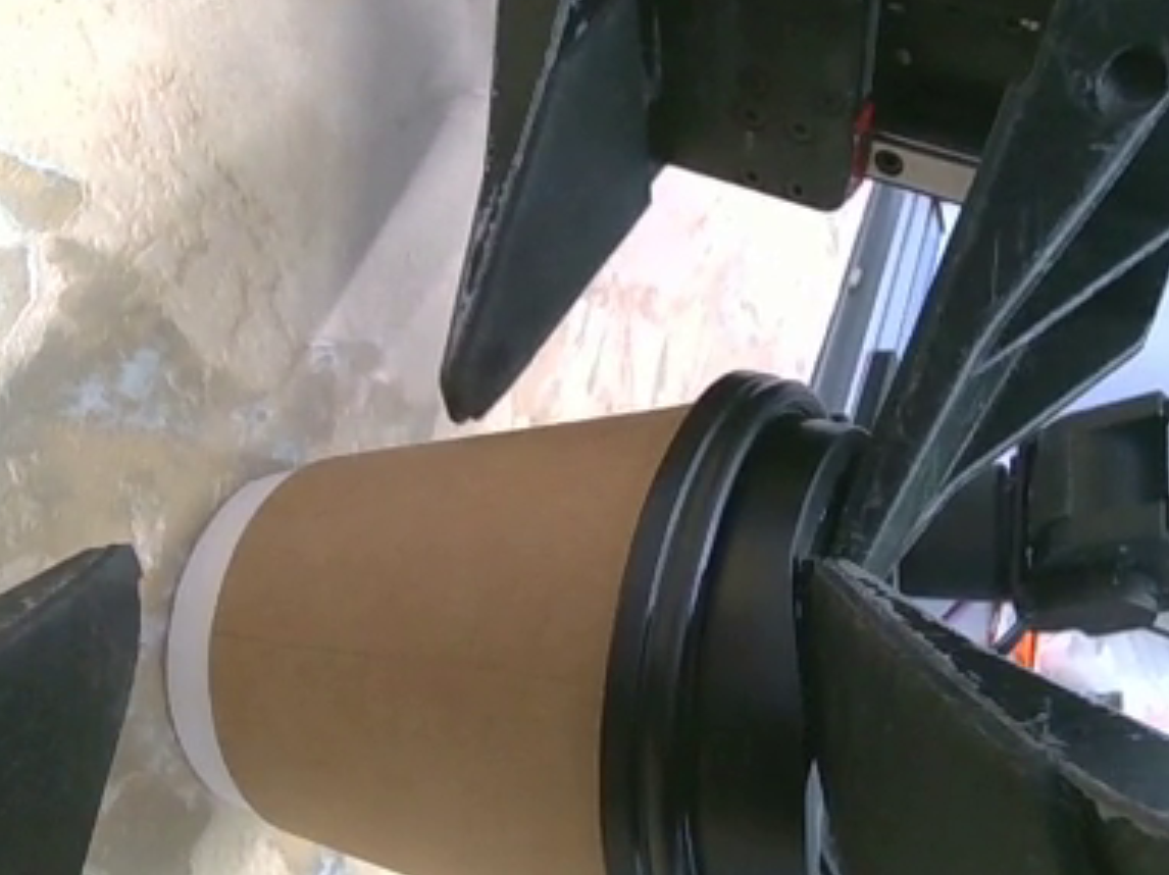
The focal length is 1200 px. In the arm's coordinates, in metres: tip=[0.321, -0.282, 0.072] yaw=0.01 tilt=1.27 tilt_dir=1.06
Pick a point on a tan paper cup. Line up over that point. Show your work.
Tan paper cup: at (396, 616)
Going straight down, the gripper lands at: (102, 571)
Offset right in the picture ~ 0.010 m
Offset up in the picture ~ -0.005 m
Picture right, in the arm's axes = (cos(yaw), sin(yaw)) = (cos(0.01), sin(0.01)) = (1.000, 0.010)
Picture up, in the arm's axes = (-sin(yaw), cos(yaw)) = (-0.010, 1.000)
Move = offset right * picture right + offset up * picture up = 0.010 * (1.000, 0.010) + (-0.005) * (-0.010, 1.000) = (0.010, -0.005) m
Goal = tip + move = (0.321, -0.282) + (0.010, -0.005) = (0.331, -0.287) m
Distance to move = sqrt(0.010**2 + (-0.005)**2) = 0.011 m
Lined up to begin with (within 0.02 m)? 0.011 < 0.02, so yes
